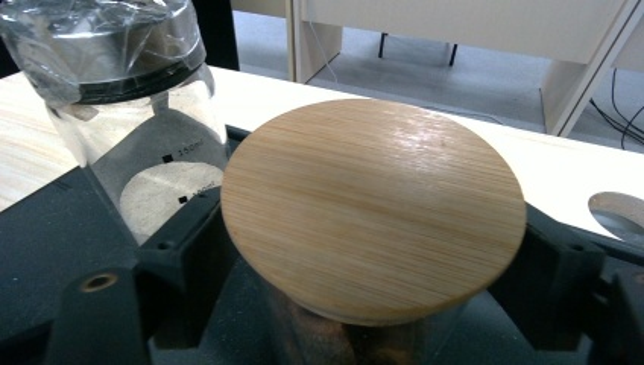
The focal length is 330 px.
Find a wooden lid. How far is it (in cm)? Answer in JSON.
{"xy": [372, 199], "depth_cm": 6.0}
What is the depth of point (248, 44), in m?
2.123
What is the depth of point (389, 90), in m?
1.689
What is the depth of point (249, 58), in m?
1.967
